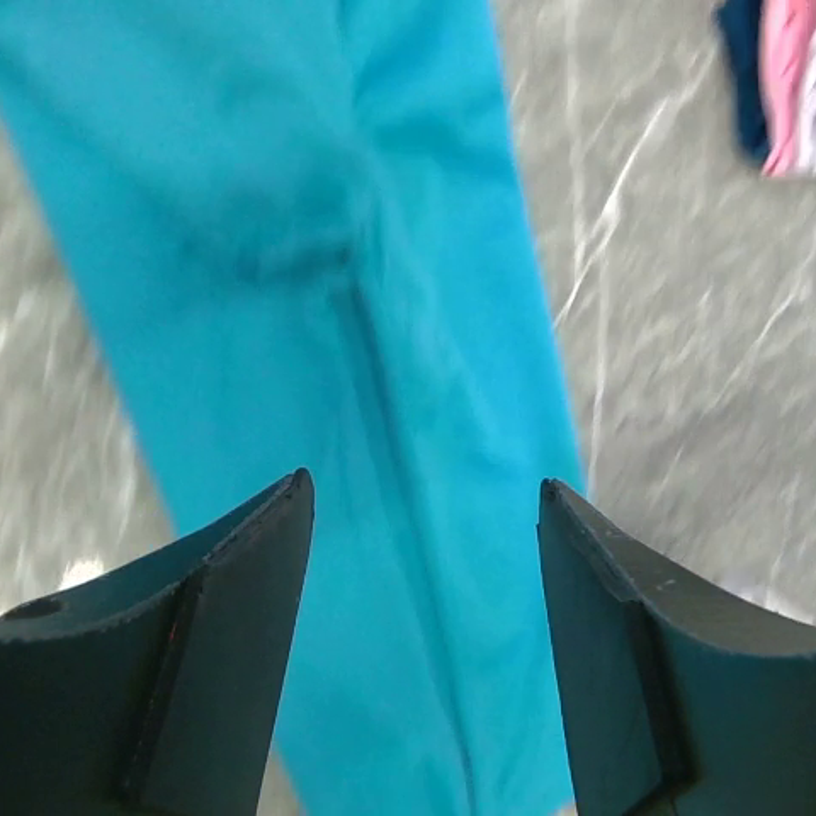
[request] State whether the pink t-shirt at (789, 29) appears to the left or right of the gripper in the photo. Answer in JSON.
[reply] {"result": "right"}
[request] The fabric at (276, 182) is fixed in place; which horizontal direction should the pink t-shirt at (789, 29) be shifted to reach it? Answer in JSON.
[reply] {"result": "left"}
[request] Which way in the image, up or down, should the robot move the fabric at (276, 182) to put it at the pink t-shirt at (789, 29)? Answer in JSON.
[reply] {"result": "up"}
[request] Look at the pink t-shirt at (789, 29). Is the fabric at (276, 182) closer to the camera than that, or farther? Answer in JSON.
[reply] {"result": "closer"}
